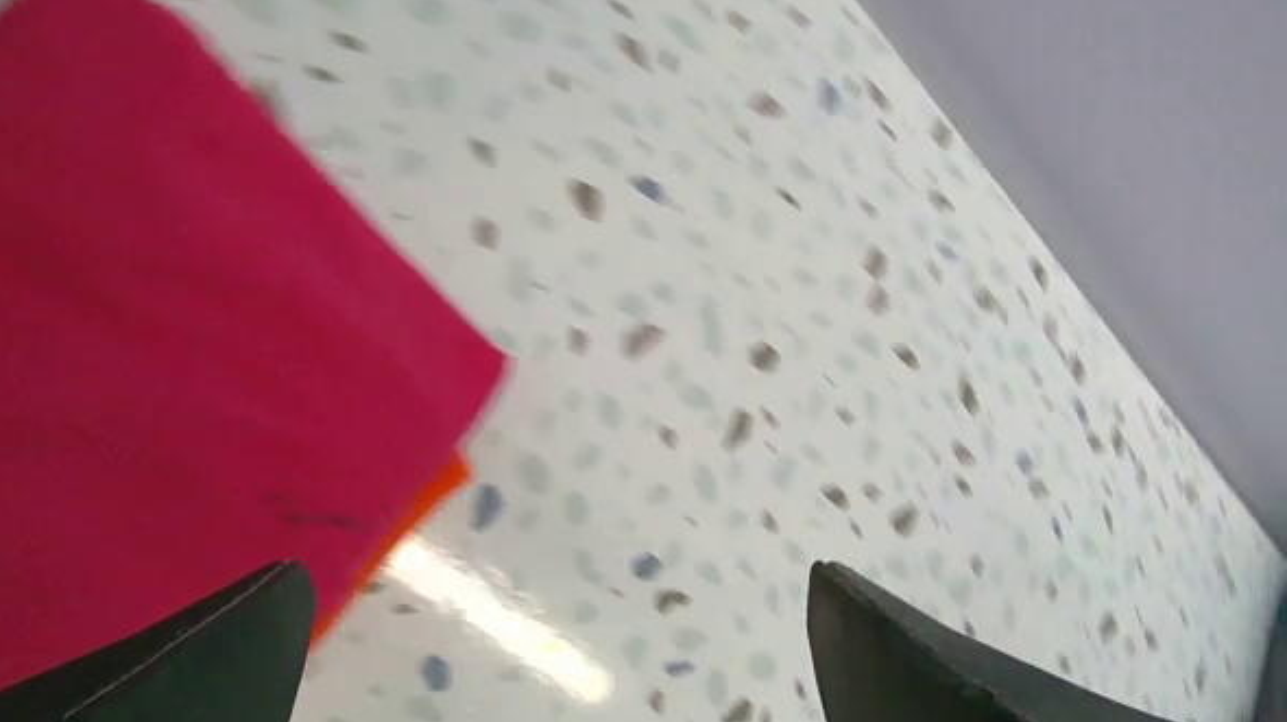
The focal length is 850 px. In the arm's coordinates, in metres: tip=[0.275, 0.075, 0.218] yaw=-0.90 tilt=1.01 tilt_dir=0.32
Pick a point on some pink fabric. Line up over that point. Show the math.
Pink fabric: at (175, 376)
Spot straight below the gripper: (341, 541)
Gap right in the image ≈ -0.052 m
Gap up in the image ≈ 0.053 m
Image right, in the arm's axes = (cos(yaw), sin(yaw)) = (cos(-0.90), sin(-0.90)) = (0.622, -0.783)
Image up, in the arm's axes = (-sin(yaw), cos(yaw)) = (0.783, 0.622)
Move = gap right × image right + gap up × image up = -0.052 × (0.622, -0.783) + 0.053 × (0.783, 0.622) = (0.009, 0.074) m
Target = tip + move = (0.275, 0.075) + (0.009, 0.074) = (0.284, 0.149) m
Length of the move = √(0.009² + 0.074²) = 0.075 m
Lined up to begin with (within 0.02 m)? 0.075 ≥ 0.02, so no
